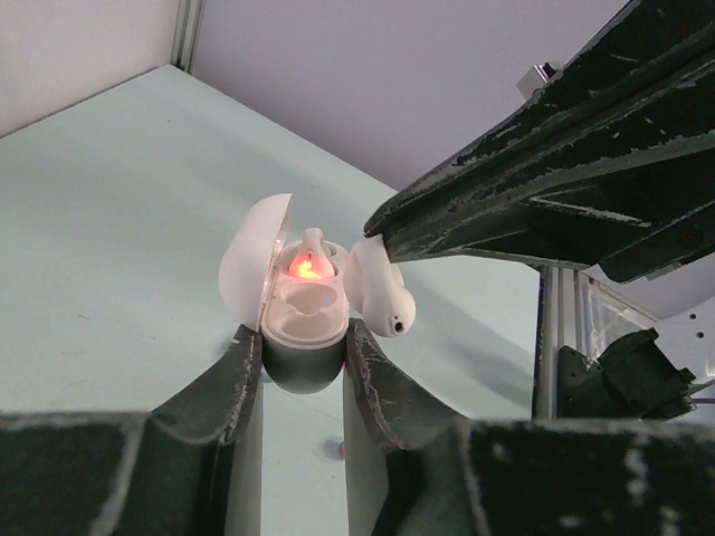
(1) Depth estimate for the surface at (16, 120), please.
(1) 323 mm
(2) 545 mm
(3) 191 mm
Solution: (2)
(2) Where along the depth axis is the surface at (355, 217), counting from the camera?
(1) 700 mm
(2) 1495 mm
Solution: (1)
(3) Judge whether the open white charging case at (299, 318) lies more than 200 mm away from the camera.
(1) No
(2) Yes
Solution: (1)
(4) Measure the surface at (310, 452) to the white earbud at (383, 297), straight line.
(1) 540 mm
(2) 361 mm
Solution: (2)
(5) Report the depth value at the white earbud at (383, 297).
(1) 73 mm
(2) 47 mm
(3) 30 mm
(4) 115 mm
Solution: (4)
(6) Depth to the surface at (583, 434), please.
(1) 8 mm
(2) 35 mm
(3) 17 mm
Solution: (2)
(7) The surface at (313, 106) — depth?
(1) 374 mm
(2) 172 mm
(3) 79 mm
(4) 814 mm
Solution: (4)
